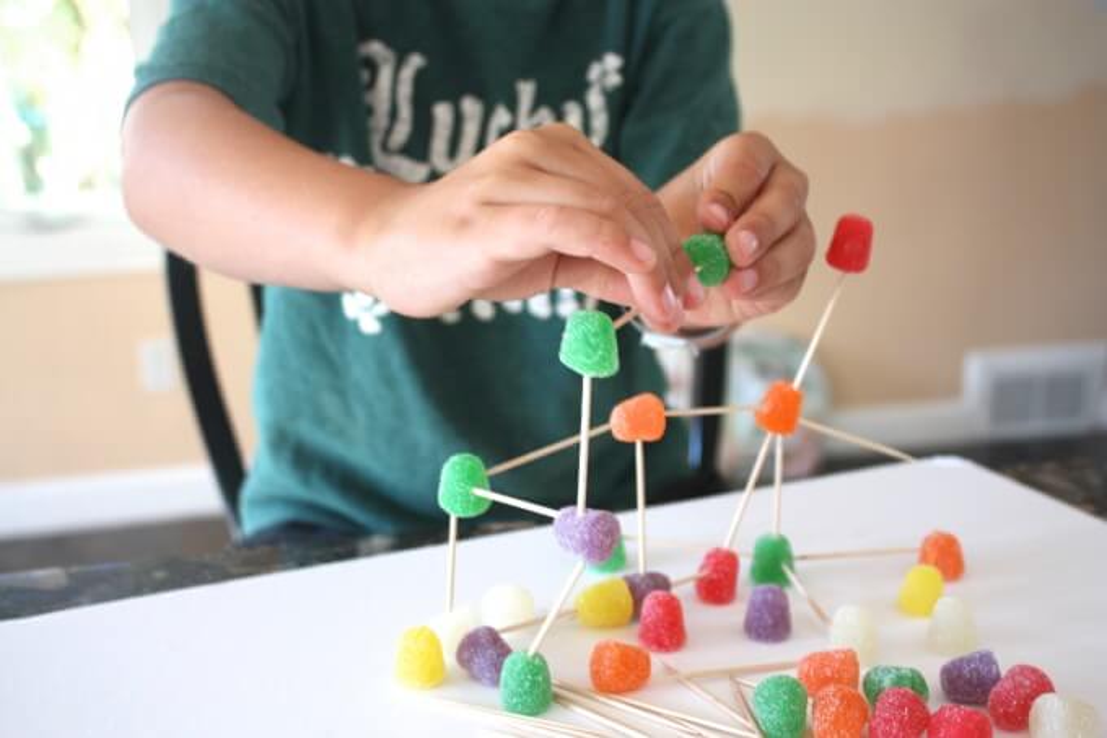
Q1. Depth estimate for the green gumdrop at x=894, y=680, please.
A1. Approx. 501 millimetres

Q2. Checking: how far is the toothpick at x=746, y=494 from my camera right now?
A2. Approx. 577 millimetres

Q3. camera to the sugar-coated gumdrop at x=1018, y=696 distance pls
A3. Approx. 488 millimetres

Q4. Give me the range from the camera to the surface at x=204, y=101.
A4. Approx. 620 millimetres

